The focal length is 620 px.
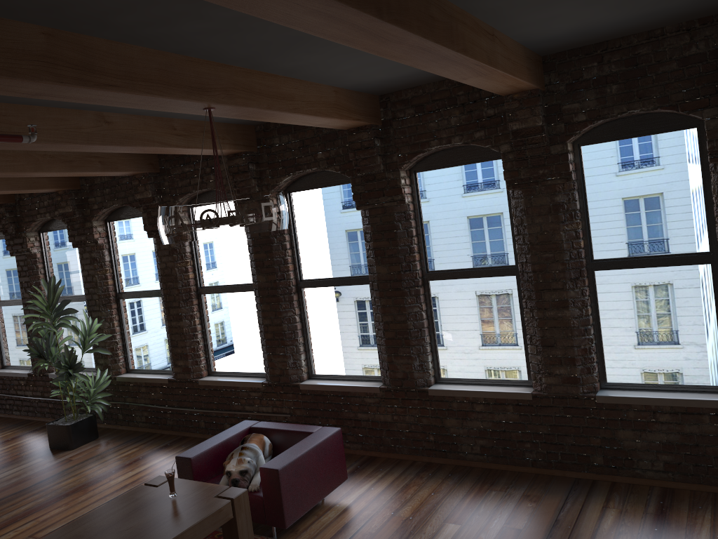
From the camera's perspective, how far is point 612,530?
4.23 m

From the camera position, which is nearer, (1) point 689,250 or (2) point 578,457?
(1) point 689,250

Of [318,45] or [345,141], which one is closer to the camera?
[318,45]

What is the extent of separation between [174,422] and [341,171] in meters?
3.86

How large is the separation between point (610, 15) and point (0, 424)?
30.9ft

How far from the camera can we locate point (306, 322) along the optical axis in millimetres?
6542

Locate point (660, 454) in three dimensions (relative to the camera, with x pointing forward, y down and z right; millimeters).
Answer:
(4730, 1625, 2298)

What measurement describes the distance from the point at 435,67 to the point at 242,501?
3.13 metres

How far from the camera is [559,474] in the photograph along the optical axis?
16.8 feet

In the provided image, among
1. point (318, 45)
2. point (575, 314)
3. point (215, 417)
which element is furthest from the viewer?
point (215, 417)

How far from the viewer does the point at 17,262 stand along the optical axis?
29.0ft

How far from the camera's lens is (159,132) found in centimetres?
529

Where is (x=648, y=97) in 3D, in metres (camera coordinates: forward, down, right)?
(4.50, -1.03, 2.10)

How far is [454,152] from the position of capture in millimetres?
5503

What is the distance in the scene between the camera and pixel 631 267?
486 centimetres

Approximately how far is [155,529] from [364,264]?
10.0 feet

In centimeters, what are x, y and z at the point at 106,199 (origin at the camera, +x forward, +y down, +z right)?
(766, -51, -311)

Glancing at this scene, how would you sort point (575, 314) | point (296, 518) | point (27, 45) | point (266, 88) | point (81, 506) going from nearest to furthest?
point (27, 45)
point (266, 88)
point (296, 518)
point (575, 314)
point (81, 506)

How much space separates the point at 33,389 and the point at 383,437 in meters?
5.77

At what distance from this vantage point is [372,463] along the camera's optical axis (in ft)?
19.3

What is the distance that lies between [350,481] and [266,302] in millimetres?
2031

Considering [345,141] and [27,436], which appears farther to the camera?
[27,436]

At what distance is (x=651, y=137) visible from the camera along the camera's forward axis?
4724 millimetres
